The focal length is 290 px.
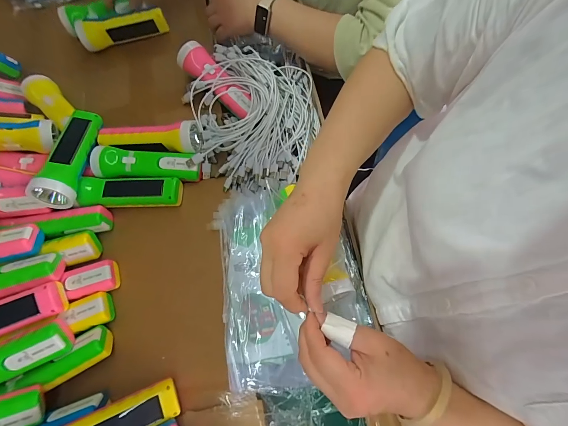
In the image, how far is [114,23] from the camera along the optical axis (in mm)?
541

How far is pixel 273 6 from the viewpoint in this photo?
46.4 centimetres

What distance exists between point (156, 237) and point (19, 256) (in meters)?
0.168

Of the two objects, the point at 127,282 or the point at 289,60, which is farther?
the point at 289,60

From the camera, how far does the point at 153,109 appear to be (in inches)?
20.94

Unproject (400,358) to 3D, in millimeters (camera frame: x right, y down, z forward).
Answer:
(102, 128, 254)

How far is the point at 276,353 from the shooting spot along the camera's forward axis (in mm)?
367

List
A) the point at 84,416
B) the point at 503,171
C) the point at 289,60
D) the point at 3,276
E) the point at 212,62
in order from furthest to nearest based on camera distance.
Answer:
the point at 289,60 → the point at 212,62 → the point at 3,276 → the point at 84,416 → the point at 503,171

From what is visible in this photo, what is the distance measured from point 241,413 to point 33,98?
1.996 ft

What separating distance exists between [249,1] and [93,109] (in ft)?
1.160

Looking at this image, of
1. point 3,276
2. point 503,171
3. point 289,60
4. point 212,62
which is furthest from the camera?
point 289,60

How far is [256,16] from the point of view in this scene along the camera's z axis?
0.483 m

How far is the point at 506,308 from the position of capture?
21.1 cm

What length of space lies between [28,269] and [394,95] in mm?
508

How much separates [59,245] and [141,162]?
163 mm

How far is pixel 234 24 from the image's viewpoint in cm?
52.2

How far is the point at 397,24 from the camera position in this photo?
30.8 cm

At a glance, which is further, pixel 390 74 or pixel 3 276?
pixel 3 276

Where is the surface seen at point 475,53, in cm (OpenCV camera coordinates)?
(15.3, -12.7, 23.0)

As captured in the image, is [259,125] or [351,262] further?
[259,125]

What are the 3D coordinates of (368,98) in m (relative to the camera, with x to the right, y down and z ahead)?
(0.098, -0.134, 0.337)

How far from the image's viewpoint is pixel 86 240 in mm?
419

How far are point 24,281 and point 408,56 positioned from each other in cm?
52.7
